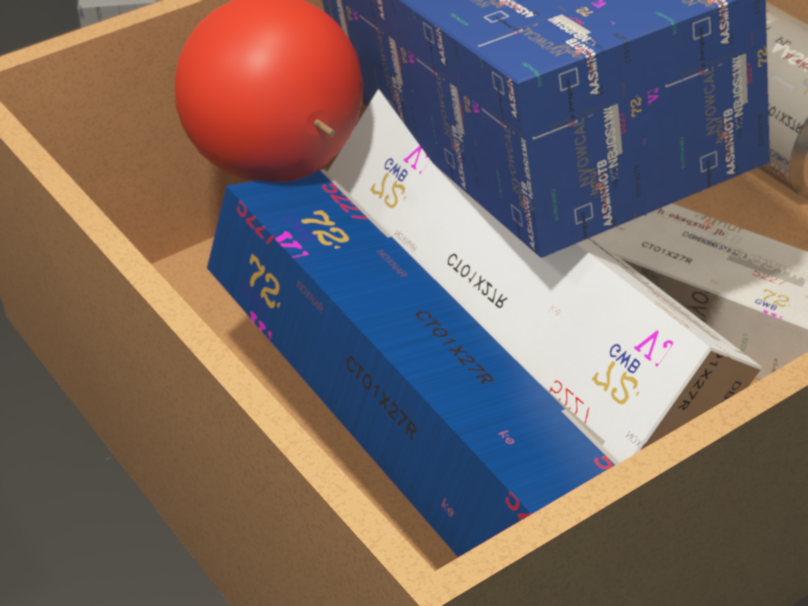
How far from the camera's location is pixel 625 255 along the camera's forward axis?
592mm

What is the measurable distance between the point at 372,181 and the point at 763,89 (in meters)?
0.154

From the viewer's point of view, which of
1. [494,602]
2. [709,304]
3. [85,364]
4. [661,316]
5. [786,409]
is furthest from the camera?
[709,304]

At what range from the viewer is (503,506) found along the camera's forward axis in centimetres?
45.3

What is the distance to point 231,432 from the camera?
1.421 feet

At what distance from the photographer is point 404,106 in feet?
1.838

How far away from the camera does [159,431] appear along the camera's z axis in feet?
1.633

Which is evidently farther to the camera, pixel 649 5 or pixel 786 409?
pixel 649 5

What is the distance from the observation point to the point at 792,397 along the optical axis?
0.419 metres

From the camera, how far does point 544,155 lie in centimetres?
47.3

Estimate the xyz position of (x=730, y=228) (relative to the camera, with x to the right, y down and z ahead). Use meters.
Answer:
(0.133, -0.031, 0.604)

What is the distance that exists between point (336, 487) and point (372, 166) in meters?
0.208

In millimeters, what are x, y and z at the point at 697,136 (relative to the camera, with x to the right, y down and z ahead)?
(99, -56, 498)

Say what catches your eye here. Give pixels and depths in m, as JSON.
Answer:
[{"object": "box", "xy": [398, 360], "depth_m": 0.486}]

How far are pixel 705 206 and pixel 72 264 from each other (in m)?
0.304

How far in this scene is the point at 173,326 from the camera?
0.442 meters

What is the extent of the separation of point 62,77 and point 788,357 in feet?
0.984

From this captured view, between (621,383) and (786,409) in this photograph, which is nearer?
(786,409)
